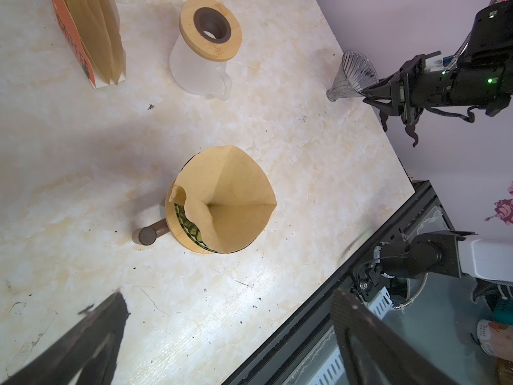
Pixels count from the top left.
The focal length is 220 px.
Prompt: Cutting away the image from the bottom up, is the brown paper coffee filter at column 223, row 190 gone before the wooden lid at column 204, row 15?
Response: Yes

Prompt: To line up the gripper with the brown handle, which way, right or left, should the gripper be moved in the camera's view?
Response: Left

Prompt: Is the brown handle's pixel x-coordinate less than half the image width?
Response: Yes

